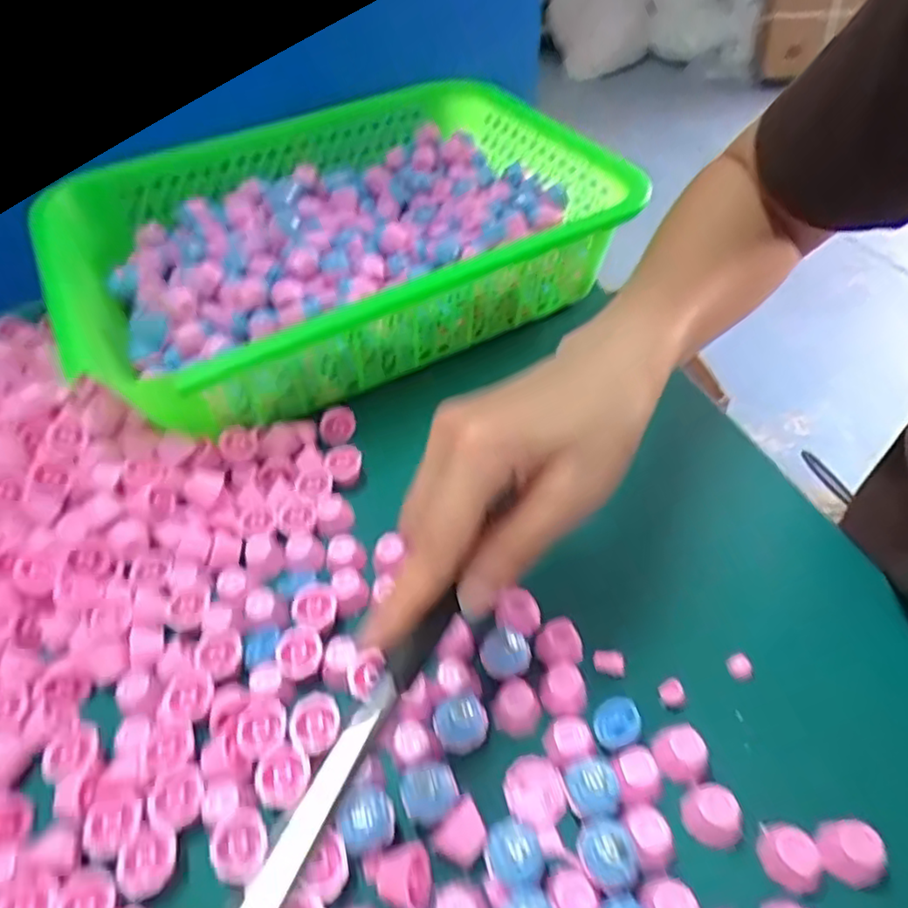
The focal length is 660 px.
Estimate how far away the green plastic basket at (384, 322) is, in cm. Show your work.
Endpoints: (54, 334), (649, 179)
Real span ≈ 43.9 cm
Span in pixels = √((649 − 54)² + (334 − 179)²) = 615 px
Depth = focal length × real span ÷ span in pixels = 660 × 43.9 ÷ 615 = 47.1 cm
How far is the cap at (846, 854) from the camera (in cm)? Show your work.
Endpoints: (819, 853), (887, 853)
Real span ≈ 2.4 cm
Span in pixels = 887 − 819 = 68 px
Depth = focal length × real span ÷ span in pixels = 660 × 2.4 ÷ 68 = 23.3 cm
